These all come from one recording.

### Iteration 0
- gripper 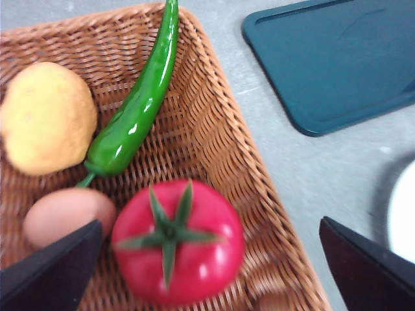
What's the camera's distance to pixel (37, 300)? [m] Pixel (37, 300) sits about 0.08 m away.

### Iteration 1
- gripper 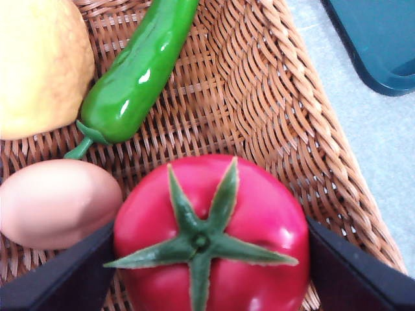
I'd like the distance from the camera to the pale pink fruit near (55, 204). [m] Close to 0.14 m.

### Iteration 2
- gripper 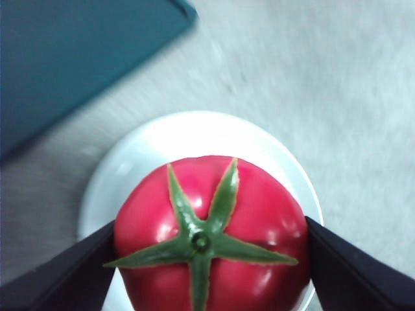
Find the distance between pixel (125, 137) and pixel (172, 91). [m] Straight line: 0.07 m.

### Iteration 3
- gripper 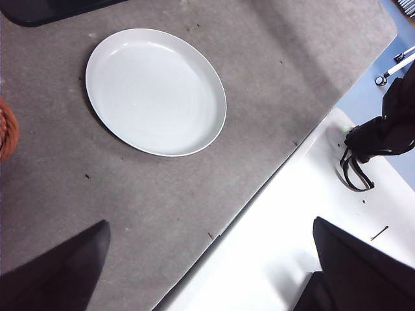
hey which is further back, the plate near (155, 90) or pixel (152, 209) I think the plate near (155, 90).
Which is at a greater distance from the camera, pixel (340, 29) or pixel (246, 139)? The farther one is pixel (340, 29).
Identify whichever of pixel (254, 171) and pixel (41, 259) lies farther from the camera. Looks like pixel (254, 171).
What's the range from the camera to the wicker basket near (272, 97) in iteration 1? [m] Roughly 0.16 m from the viewpoint.
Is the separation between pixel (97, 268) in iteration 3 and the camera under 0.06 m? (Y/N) N
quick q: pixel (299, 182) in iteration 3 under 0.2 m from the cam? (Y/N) N
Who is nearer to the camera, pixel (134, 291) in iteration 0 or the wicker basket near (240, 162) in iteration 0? Pixel (134, 291) in iteration 0 is closer to the camera.
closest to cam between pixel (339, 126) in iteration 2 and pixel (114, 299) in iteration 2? Pixel (114, 299) in iteration 2 is nearer.
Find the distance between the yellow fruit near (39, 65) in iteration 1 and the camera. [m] Around 0.14 m.
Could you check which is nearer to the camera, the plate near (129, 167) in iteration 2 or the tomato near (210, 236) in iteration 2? I'd say the tomato.
